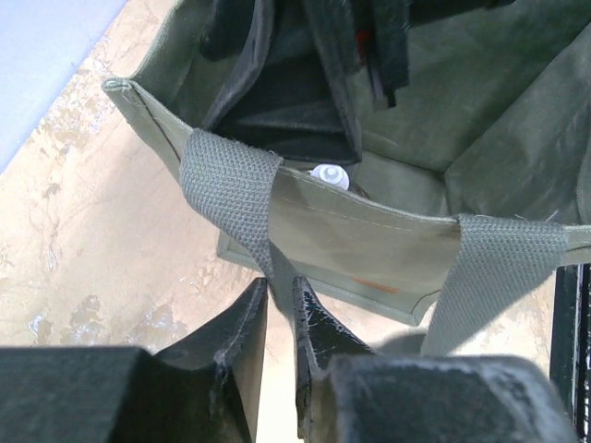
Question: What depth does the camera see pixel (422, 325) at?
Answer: 413 millimeters

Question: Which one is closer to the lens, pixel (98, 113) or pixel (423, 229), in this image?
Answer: pixel (423, 229)

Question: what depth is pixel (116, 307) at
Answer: 400 millimeters

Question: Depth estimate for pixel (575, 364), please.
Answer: 411 millimeters

